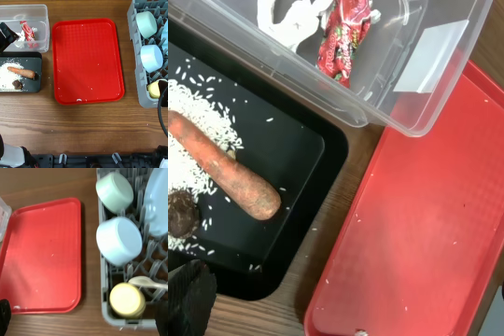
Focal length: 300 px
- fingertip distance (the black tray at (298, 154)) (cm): 24.1
